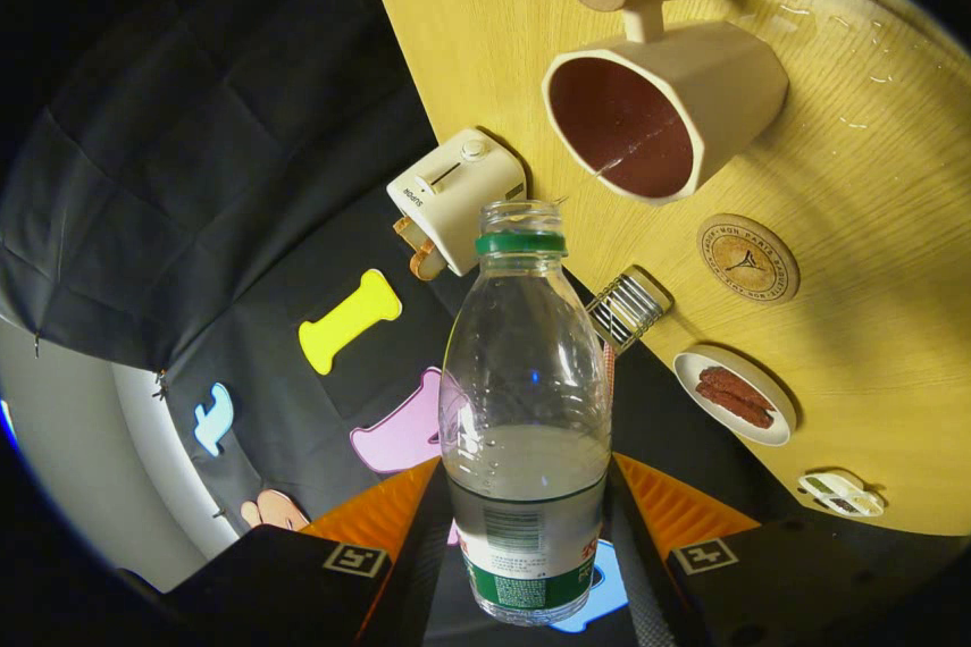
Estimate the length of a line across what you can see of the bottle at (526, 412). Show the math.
Actual size ≈ 5.4 cm
Edges: (440, 412), (609, 412)
Size in pixels = 609 − 440 = 169 px
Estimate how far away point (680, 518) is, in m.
0.088
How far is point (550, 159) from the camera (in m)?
0.388
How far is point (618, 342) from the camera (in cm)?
42.2
